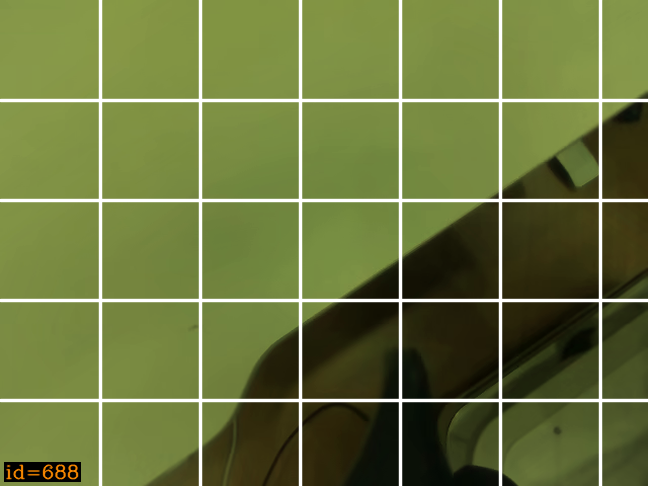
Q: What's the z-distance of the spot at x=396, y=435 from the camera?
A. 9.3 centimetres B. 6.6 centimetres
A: A
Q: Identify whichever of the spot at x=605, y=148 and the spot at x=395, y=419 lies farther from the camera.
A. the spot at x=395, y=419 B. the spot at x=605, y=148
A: B
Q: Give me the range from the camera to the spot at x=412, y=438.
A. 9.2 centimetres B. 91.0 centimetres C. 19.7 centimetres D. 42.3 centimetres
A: A
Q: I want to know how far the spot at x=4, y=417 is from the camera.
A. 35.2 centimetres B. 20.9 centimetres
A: A
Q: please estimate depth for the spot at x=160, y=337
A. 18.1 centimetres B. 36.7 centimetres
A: B
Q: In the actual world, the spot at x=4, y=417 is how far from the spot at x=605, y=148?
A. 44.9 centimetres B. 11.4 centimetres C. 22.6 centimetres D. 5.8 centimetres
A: A
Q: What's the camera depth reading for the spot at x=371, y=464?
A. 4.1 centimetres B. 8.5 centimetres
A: B
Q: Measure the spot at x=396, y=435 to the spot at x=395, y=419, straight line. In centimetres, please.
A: 0.5 centimetres
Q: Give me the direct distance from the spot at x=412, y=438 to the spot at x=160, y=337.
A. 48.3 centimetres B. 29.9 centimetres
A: B
